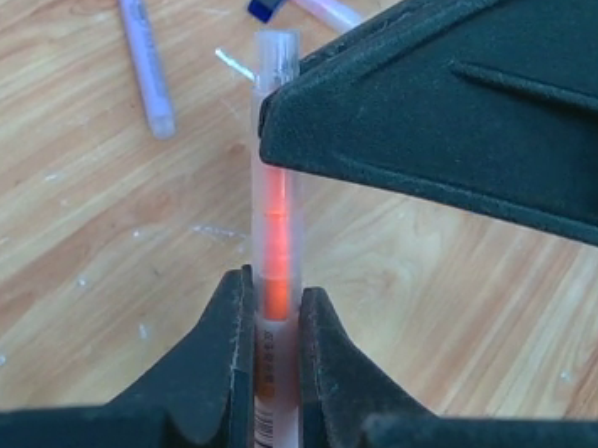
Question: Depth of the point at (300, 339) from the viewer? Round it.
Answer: Approximately 11 cm.

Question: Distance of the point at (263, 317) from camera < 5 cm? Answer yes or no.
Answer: No.

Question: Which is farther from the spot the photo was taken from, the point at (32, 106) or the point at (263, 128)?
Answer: The point at (32, 106).

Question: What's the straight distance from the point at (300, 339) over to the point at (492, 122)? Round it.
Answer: Approximately 5 cm.

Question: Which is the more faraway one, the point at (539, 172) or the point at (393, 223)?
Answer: The point at (393, 223).

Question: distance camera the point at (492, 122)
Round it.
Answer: Approximately 12 cm.

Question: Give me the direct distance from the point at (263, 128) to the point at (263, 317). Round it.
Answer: Approximately 3 cm.

